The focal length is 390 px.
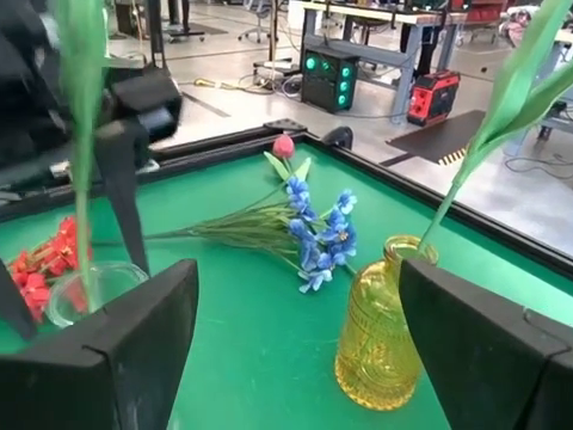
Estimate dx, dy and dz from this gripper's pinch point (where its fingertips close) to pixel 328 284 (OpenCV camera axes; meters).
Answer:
(0.039, 0.054, 0.287)

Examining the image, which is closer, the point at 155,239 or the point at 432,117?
the point at 155,239

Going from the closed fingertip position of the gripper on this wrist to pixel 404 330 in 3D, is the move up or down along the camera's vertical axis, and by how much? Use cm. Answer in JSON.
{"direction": "down", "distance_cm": 5.5}

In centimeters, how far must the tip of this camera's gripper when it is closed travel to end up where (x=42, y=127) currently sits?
15.9

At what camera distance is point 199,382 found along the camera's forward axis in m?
0.294

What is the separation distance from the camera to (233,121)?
3015 mm

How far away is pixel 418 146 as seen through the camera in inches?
114.26

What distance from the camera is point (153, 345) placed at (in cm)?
7.1

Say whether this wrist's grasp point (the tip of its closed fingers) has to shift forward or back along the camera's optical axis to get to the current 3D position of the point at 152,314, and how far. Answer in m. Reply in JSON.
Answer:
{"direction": "back", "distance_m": 0.039}

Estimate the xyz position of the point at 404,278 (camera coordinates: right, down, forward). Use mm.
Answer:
(33, 18, 112)

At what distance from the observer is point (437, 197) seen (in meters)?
0.539

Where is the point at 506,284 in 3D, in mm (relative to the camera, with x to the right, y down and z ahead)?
(231, 73, 418)

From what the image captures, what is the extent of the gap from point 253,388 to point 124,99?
0.738 feet

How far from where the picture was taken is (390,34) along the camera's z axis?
10.729 feet

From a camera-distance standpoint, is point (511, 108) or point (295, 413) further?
point (295, 413)

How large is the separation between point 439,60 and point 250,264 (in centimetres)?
344.5

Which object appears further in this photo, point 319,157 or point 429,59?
point 429,59

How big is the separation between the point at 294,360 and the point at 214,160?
0.378 meters

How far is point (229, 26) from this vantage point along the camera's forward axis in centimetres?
518.6

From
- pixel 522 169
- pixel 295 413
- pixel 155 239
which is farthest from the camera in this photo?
pixel 522 169

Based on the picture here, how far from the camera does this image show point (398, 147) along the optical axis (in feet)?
9.387

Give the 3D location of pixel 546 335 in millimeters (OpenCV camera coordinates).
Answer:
(43, 20, 66)

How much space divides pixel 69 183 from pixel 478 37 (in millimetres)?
6234

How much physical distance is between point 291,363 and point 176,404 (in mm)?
95

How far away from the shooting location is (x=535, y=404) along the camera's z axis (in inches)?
2.57

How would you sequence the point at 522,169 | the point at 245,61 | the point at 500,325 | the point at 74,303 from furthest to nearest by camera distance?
1. the point at 245,61
2. the point at 522,169
3. the point at 74,303
4. the point at 500,325

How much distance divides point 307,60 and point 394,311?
136.47 inches
